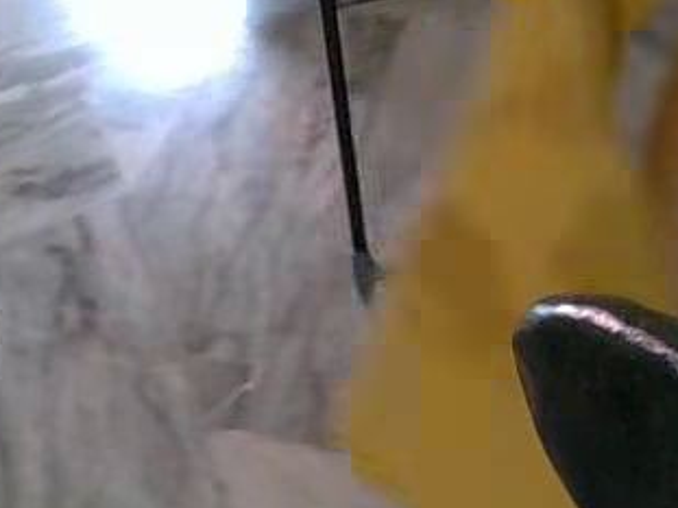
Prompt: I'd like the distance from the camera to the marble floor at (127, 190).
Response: 130.7 centimeters

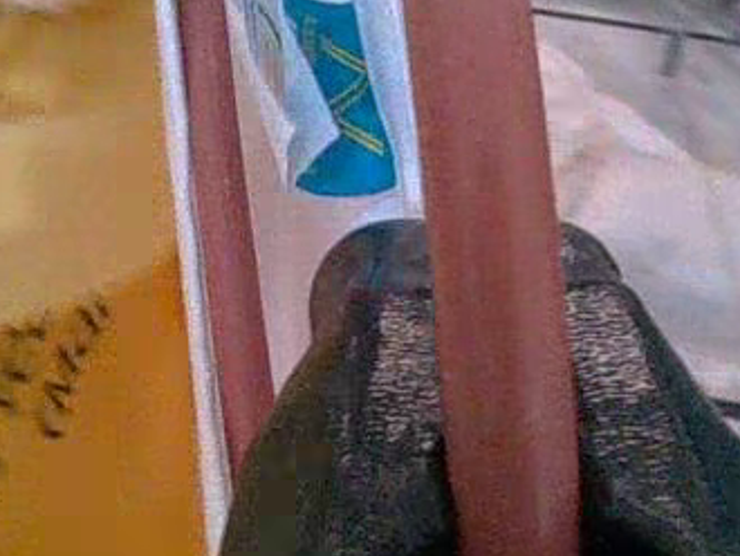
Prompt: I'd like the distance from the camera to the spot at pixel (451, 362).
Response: 6.0 centimeters

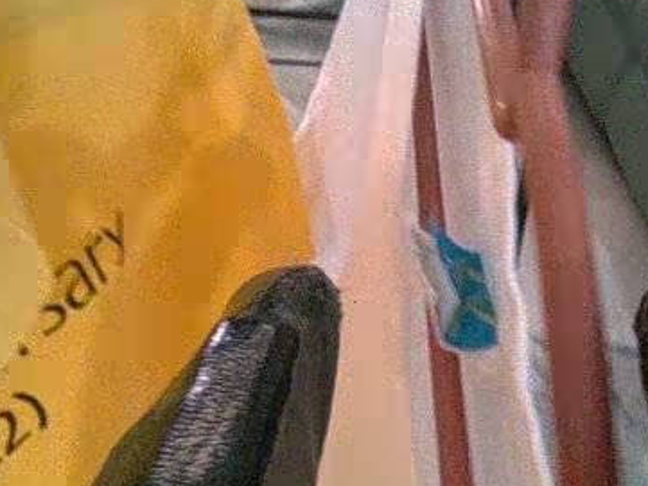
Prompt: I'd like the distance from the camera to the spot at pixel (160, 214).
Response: 26.7 centimeters

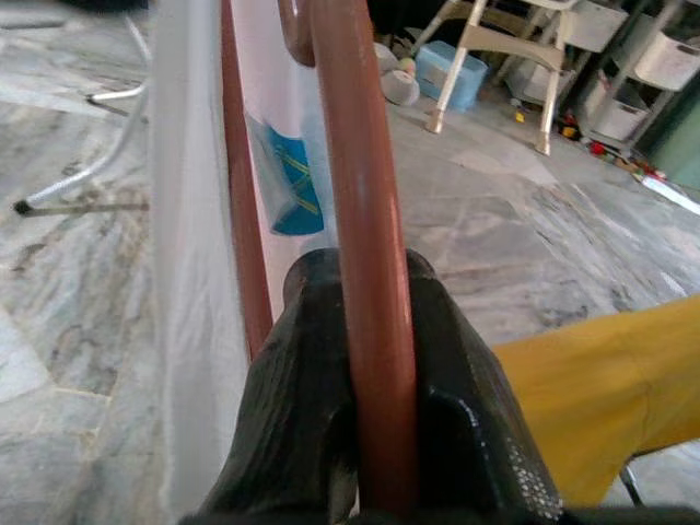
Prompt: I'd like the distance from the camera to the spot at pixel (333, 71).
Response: 6.2 centimeters

